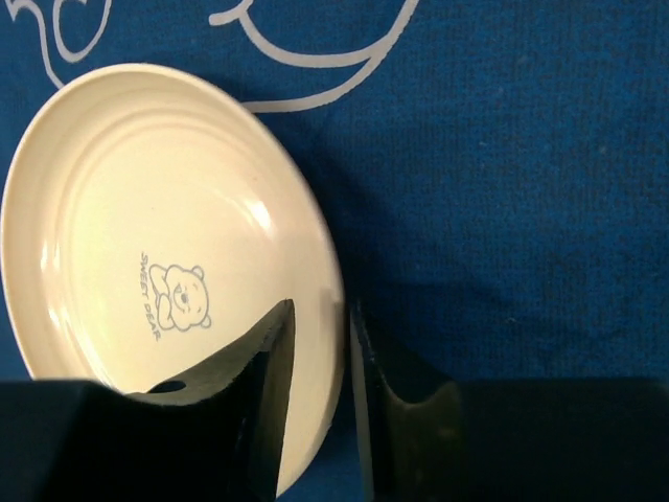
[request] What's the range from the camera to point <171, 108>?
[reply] Roughly 16.8 cm
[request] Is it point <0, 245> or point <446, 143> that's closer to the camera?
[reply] Point <446, 143>
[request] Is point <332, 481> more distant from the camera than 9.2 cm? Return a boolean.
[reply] True
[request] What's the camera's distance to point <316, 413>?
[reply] Roughly 15.6 cm
